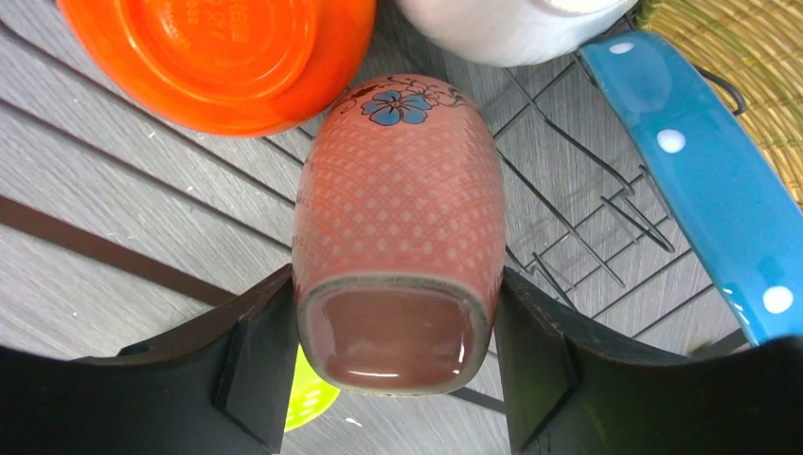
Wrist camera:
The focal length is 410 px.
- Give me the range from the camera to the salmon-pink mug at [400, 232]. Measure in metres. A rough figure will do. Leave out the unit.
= 0.10
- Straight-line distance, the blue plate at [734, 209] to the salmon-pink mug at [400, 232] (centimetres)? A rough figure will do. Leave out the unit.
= 9
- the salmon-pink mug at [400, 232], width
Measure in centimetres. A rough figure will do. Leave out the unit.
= 6
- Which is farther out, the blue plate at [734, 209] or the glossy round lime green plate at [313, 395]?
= glossy round lime green plate
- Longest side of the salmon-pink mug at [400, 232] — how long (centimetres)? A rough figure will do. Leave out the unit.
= 11
